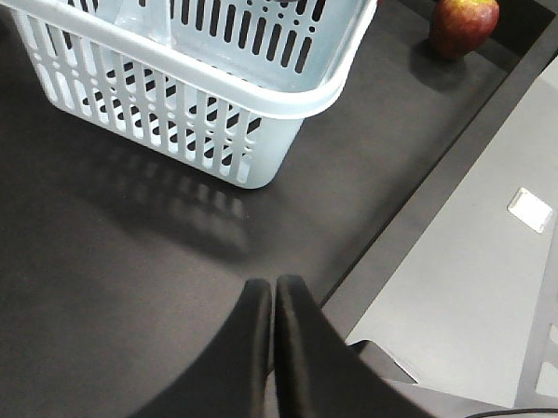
Now determine: the surface at (360, 173) or the surface at (230, 353), which is farther from the camera? The surface at (360, 173).
Roughly how far is the surface at (497, 316) from the surface at (360, 173) in the actual scene? Round it. Approx. 97 cm.
Which object has the greater depth, the surface at (210, 352) or the surface at (367, 117)? The surface at (367, 117).
Estimate how far from the lens the surface at (556, 285) is. Round it. Approx. 43 cm.
